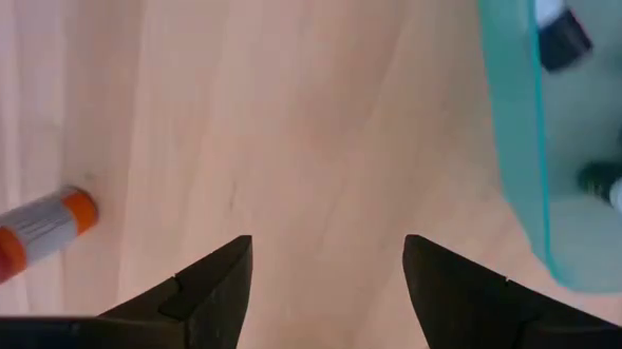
left/right distance from the fingertips to the tiny whitish food coloring bottle at <8, 241>
16.8 cm left or so.
how far till the fingertips are even with the tiny whitish food coloring bottle at <8, 241>
About 6.6 cm along the axis.
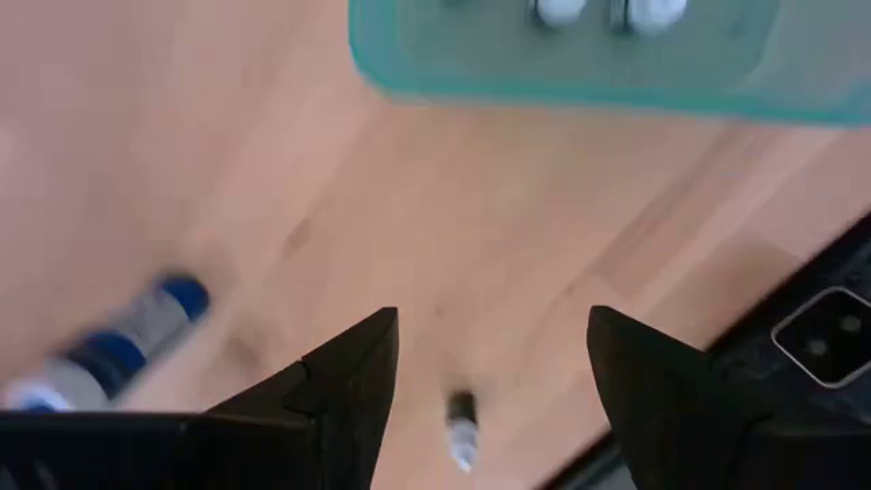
left/right distance from the fingertips to the green tray at <757, 59>
13.8 cm right or so.
how far till the fingertips are even with the green tray at <757, 59>
About 12.5 cm along the axis.
